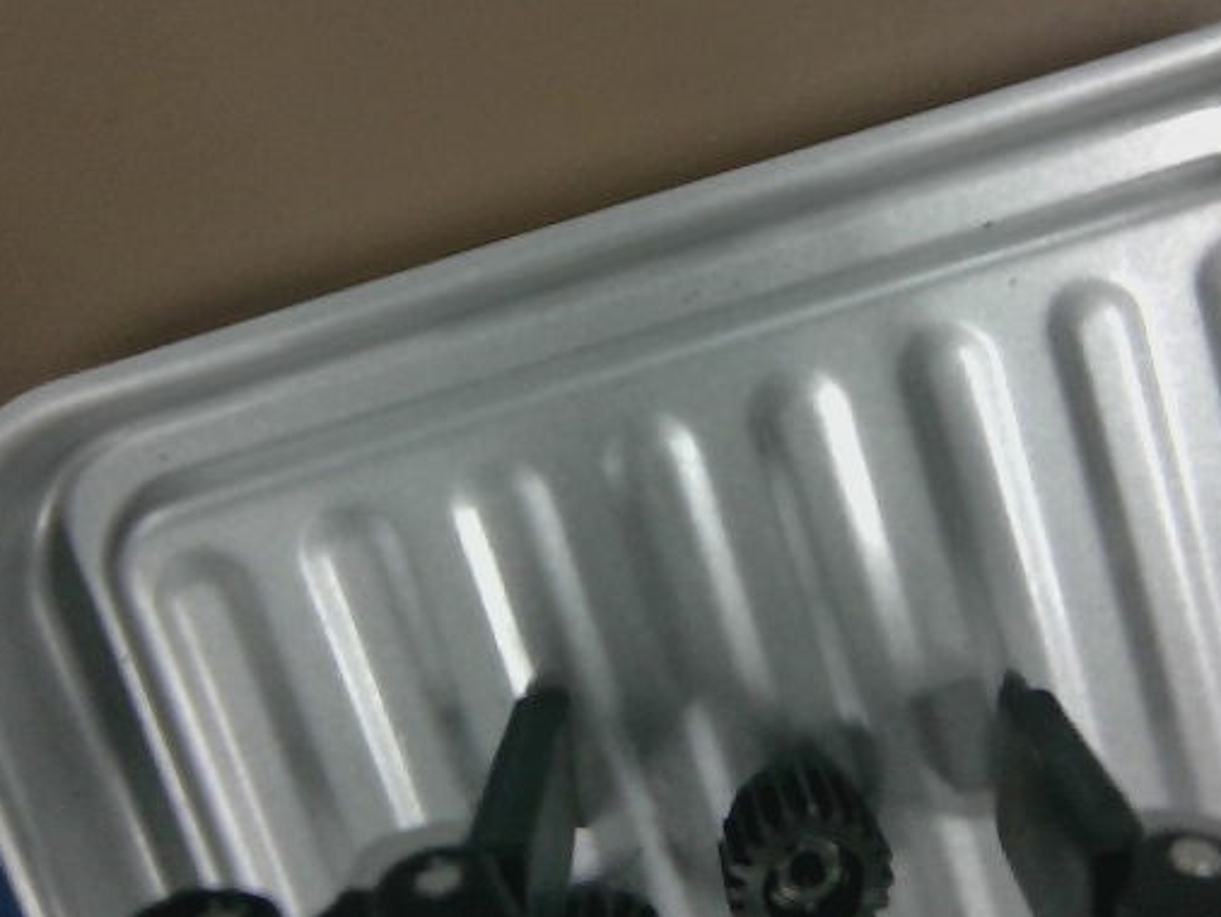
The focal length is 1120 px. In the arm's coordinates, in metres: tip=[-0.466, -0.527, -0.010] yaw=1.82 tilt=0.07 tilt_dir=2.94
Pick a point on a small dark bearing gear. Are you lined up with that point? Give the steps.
Small dark bearing gear: pixel (807, 860)
Going straight down, the gripper lands at: (784, 749)
Offset right in the picture ~ 0.001 m
Offset up in the picture ~ -0.008 m
Picture right, in the arm's axes = (cos(yaw), sin(yaw)) = (cos(1.82), sin(1.82)) = (-0.247, 0.969)
Picture up, in the arm's axes = (-sin(yaw), cos(yaw)) = (-0.969, -0.247)
Move = offset right * picture right + offset up * picture up = 0.001 * (-0.247, 0.969) + (-0.008) * (-0.969, -0.247) = (0.008, 0.003) m
Target = tip + move = (-0.466, -0.527) + (0.008, 0.003) = (-0.458, -0.524) m
Length of the move = sqrt(0.008**2 + 0.003**2) = 0.009 m
Lined up (within 0.02 m)? 0.009 < 0.02, so yes
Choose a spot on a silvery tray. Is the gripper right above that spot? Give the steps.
Silvery tray: pixel (652, 300)
Going straight down, the gripper lands at: (784, 749)
Offset right in the picture ~ -0.017 m
Offset up in the picture ~ 0.064 m
Picture right, in the arm's axes = (cos(yaw), sin(yaw)) = (cos(1.82), sin(1.82)) = (-0.247, 0.969)
Picture up, in the arm's axes = (-sin(yaw), cos(yaw)) = (-0.969, -0.247)
Move = offset right * picture right + offset up * picture up = -0.017 * (-0.247, 0.969) + 0.064 * (-0.969, -0.247) = (-0.058, -0.032) m
Target = tip + move = (-0.466, -0.527) + (-0.058, -0.032) = (-0.524, -0.559) m
Length of the move = sqrt((-0.058)**2 + (-0.032)**2) = 0.066 m
Lined up (within 0.02 m)? 0.066 >= 0.02, so no
